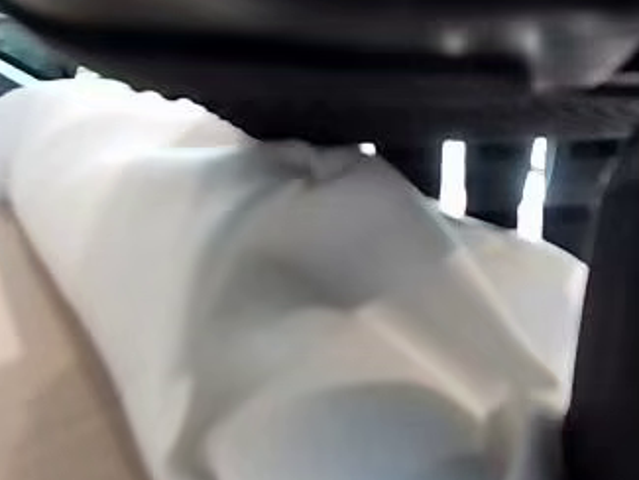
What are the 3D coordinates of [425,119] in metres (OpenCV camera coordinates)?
(0.013, -0.015, 0.073)

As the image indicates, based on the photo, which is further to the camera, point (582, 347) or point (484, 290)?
point (484, 290)

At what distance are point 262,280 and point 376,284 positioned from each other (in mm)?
22

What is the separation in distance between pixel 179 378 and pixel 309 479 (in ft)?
0.11

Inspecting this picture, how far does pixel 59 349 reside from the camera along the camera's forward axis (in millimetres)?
158

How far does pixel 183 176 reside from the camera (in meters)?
0.14

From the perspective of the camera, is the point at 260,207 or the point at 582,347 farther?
the point at 260,207

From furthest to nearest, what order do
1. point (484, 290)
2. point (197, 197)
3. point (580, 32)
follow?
point (197, 197), point (484, 290), point (580, 32)

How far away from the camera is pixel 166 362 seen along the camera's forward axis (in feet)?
0.37

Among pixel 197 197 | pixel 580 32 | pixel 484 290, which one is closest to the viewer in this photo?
pixel 580 32

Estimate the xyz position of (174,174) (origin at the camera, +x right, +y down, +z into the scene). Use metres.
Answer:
(-0.033, -0.015, 0.148)

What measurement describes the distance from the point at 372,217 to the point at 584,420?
0.06 metres

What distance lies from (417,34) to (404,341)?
5.6cm

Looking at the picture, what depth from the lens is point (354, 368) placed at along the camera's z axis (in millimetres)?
93

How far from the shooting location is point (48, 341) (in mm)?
160

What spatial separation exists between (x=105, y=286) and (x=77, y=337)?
2.7cm

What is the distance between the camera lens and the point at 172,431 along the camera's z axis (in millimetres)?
105

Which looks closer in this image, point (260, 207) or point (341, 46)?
point (341, 46)

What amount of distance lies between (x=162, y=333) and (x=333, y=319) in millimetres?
35

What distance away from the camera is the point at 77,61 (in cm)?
6.8

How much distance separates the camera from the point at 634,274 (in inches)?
1.95

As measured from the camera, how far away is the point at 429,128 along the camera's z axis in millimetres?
79

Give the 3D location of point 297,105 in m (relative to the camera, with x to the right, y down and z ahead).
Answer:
(-0.002, -0.016, 0.072)
